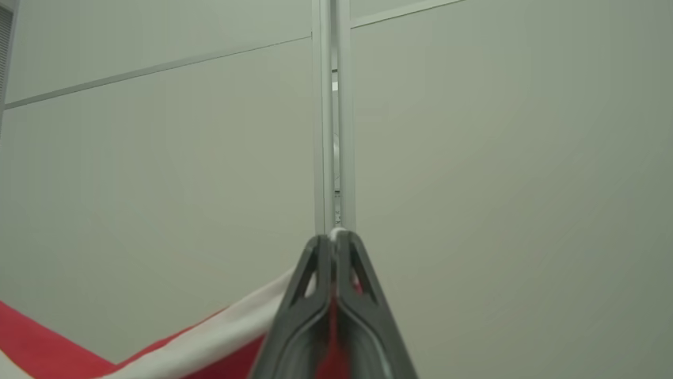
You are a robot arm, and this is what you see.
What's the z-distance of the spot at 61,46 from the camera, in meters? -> 1.065
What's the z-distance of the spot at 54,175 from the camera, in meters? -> 0.979
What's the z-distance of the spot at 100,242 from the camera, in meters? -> 0.883
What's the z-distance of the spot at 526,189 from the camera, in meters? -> 0.631
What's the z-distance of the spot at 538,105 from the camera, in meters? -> 0.652
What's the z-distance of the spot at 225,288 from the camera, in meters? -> 0.759
